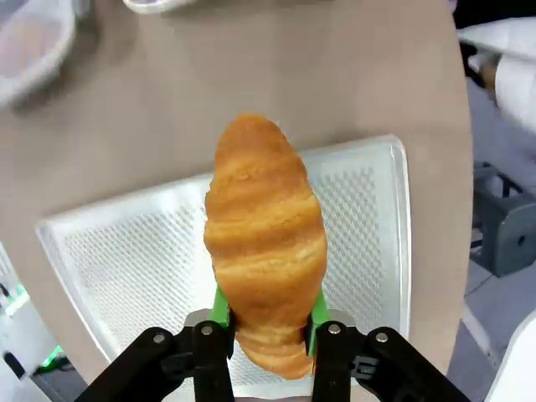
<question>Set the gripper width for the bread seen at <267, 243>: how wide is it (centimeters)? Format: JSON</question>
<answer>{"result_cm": 4.8}</answer>
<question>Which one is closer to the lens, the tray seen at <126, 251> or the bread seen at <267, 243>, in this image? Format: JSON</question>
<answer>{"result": "bread"}</answer>
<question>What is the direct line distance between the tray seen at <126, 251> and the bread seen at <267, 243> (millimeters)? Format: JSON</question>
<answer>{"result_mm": 249}</answer>
